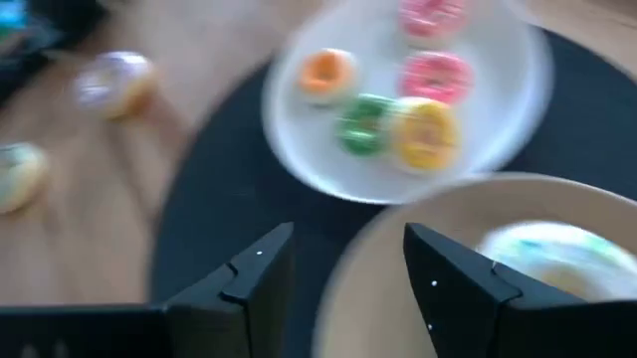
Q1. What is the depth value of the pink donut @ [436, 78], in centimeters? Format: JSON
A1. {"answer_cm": 23}

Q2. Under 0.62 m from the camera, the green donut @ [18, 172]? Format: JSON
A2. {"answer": true}

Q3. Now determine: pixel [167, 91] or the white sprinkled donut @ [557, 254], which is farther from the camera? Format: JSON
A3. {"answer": "pixel [167, 91]"}

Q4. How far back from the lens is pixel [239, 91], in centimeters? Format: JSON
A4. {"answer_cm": 32}

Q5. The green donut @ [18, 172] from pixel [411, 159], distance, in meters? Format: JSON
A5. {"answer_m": 0.43}

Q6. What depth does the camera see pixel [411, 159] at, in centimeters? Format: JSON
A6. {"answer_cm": 21}

